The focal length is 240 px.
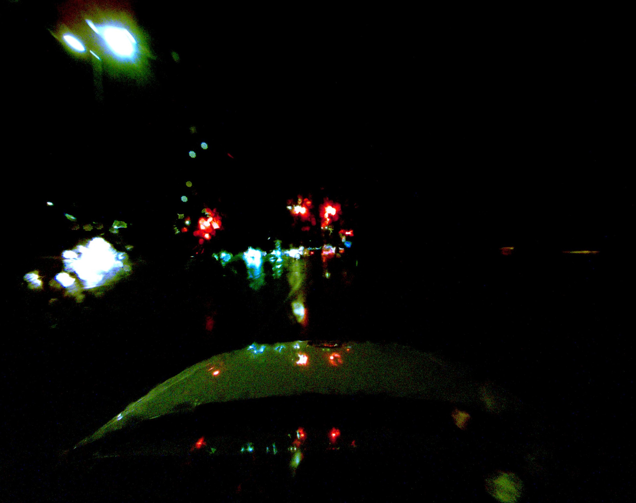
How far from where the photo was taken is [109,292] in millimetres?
8187

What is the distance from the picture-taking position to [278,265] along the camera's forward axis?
38.2 metres

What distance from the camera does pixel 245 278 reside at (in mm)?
12678

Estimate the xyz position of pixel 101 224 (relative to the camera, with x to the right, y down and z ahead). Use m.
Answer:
(-8.17, -0.93, 8.78)

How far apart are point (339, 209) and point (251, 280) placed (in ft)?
61.0

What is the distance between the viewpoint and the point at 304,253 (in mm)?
40369

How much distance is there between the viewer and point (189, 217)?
44.8 meters

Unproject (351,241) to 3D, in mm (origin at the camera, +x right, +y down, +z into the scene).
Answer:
(3475, -1048, 28682)

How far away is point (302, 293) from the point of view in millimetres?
8124

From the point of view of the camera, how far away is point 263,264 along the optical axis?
1486 inches

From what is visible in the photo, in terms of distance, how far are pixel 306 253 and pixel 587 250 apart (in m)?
37.9

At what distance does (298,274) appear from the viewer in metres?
14.5

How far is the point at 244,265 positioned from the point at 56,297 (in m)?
14.7

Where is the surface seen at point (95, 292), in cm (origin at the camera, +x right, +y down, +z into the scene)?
(-773, 142, 811)

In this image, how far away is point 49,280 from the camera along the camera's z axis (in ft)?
41.5
